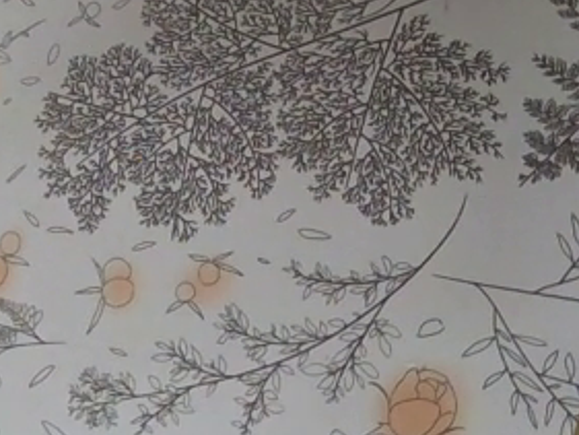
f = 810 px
depth reading for point column 301, row 182:
23.3 centimeters
point column 54, row 394 distance from viewpoint:
24.8 centimeters
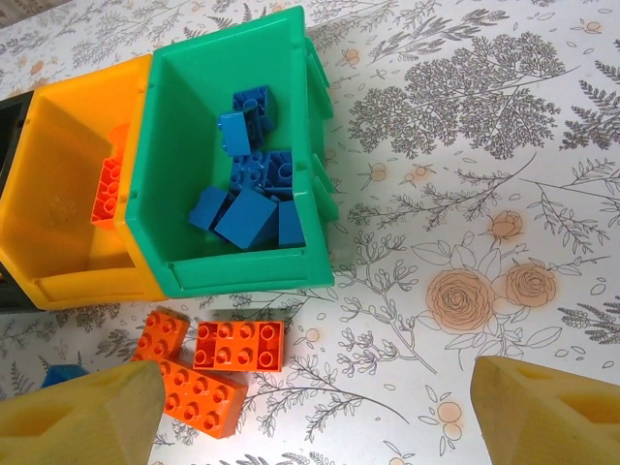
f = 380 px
depth reading for point column 296, row 118:
22.0 centimeters
point column 299, row 384 distance from viewpoint:
24.7 centimeters
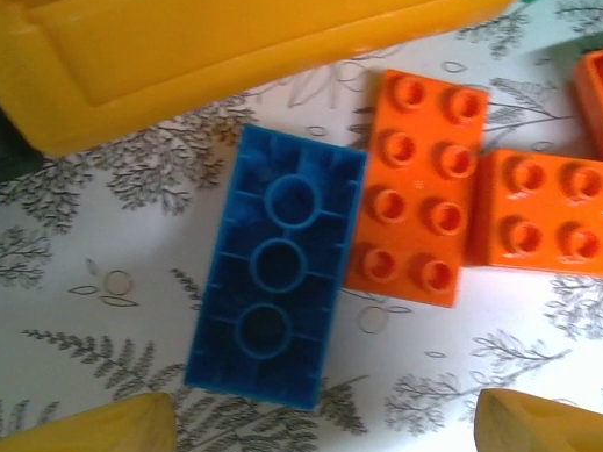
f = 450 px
depth reading for point column 399, row 79:
12.9 centimeters
point column 199, row 256 distance from viewpoint:
13.1 centimeters
